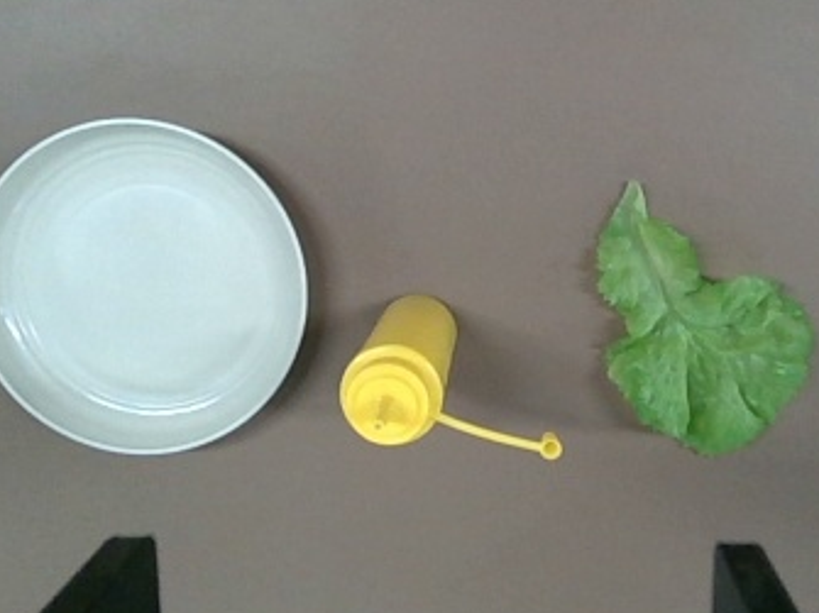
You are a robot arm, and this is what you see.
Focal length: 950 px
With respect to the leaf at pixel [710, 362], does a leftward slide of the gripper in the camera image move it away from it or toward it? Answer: away from it
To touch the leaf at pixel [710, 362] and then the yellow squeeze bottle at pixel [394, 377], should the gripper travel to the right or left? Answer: left
